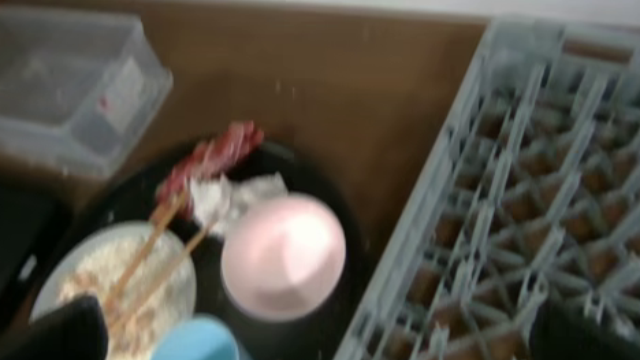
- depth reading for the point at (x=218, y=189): 51 cm.
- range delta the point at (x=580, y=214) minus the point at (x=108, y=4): -38 cm.
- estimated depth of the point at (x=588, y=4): 54 cm.
